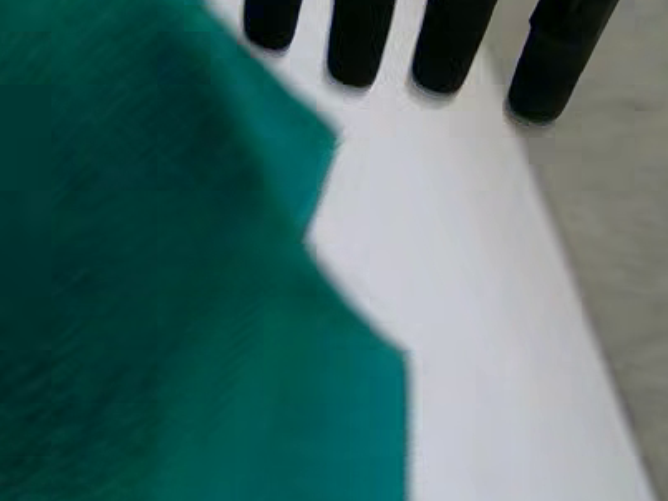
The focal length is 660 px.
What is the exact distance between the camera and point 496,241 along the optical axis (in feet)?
1.62

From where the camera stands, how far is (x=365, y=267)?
0.35 m

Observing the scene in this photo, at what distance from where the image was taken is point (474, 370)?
38.3cm

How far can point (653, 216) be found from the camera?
0.55m

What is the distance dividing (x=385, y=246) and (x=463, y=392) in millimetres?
91

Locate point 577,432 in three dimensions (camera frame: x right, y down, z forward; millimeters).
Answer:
(157, 118, 441)

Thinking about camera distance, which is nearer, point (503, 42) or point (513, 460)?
point (513, 460)

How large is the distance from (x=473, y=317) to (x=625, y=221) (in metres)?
0.23

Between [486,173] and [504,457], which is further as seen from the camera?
[486,173]

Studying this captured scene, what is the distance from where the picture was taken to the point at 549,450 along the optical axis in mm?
401

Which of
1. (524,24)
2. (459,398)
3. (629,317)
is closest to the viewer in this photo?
(459,398)

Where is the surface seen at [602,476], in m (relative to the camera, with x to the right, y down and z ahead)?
(0.171, 0.146, 0.436)

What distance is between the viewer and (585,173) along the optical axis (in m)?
0.60

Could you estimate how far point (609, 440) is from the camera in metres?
0.47

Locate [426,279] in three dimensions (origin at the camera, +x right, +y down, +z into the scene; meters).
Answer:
(0.054, 0.017, 0.393)

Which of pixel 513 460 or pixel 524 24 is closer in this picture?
pixel 513 460

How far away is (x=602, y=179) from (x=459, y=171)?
161 mm

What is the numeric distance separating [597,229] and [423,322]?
0.28 meters

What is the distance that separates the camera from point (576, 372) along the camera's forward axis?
0.48 m

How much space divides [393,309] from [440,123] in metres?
0.22

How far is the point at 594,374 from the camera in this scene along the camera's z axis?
0.51 metres

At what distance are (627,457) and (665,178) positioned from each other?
22.6 cm

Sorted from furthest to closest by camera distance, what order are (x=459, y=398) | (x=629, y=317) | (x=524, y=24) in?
1. (x=524, y=24)
2. (x=629, y=317)
3. (x=459, y=398)
